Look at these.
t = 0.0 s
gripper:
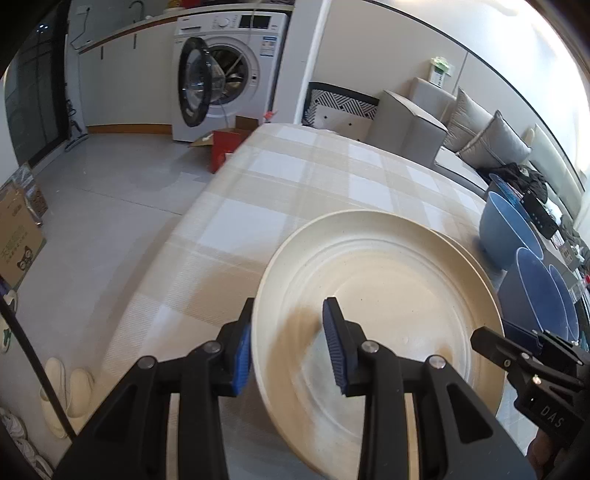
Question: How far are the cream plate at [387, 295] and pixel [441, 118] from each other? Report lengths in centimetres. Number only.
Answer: 166.9

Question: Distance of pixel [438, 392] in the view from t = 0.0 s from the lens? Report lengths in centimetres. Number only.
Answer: 4.8

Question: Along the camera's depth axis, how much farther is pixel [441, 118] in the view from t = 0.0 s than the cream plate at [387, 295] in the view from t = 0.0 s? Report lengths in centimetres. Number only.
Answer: 99.8

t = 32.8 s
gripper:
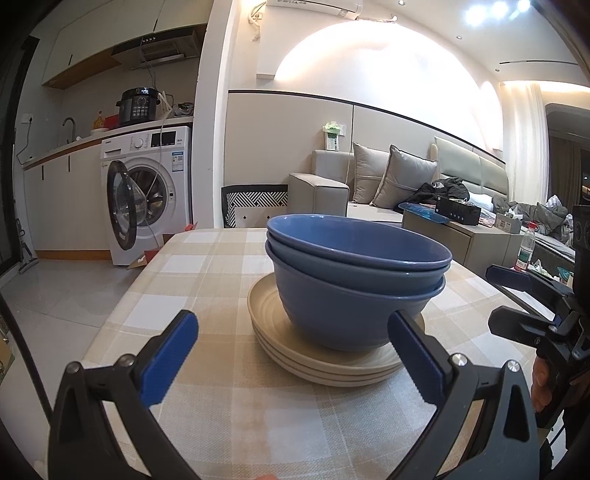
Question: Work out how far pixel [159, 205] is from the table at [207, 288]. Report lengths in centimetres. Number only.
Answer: 107.2

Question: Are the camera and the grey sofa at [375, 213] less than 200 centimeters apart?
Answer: Yep.

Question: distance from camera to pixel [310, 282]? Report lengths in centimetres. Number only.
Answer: 14.1

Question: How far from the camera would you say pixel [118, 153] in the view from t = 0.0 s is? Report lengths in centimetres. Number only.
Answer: 106.8

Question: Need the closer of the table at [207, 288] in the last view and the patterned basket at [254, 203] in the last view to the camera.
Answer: table

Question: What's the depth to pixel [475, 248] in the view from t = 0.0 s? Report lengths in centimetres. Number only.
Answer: 31.0

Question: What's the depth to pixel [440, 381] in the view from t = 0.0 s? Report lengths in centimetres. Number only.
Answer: 5.2

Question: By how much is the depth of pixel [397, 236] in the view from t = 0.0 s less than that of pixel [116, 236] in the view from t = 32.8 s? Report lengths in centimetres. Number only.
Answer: 84.3

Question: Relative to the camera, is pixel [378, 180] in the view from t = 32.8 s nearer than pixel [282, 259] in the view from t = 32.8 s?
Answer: Nope.

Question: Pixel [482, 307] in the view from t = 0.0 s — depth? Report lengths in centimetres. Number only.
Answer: 13.8

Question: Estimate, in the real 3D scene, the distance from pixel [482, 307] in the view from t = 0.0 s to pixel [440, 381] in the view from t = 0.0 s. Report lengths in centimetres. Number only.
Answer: 14.4

